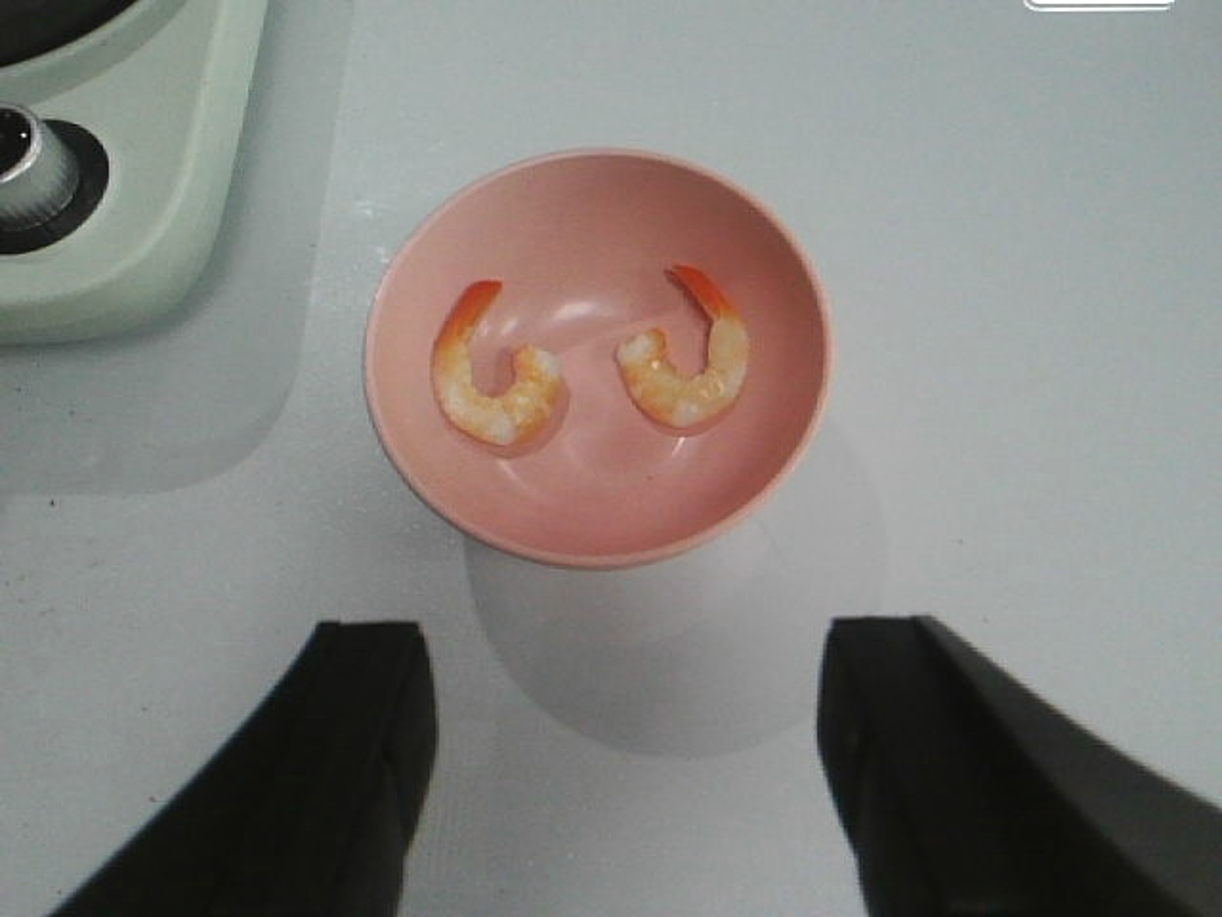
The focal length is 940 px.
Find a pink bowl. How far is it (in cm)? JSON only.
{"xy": [583, 230], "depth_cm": 31.5}
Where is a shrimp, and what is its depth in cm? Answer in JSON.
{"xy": [506, 419], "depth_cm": 31.0}
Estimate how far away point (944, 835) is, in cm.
8.0
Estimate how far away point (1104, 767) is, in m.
0.08
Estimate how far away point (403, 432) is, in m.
0.27
